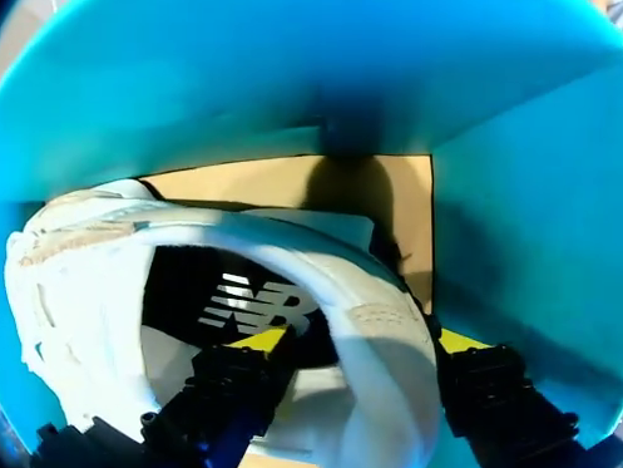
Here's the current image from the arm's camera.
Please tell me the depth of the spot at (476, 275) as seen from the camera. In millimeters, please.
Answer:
Looks like 102 millimeters.
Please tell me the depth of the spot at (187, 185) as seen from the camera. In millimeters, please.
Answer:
Looks like 153 millimeters.
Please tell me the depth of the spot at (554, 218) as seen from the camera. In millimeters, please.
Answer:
Looks like 53 millimeters.
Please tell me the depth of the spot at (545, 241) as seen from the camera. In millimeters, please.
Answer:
Looks like 58 millimeters.
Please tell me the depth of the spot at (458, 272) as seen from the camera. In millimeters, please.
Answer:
Looks like 120 millimeters.
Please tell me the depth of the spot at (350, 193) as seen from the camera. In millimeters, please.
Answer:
Looks like 149 millimeters.
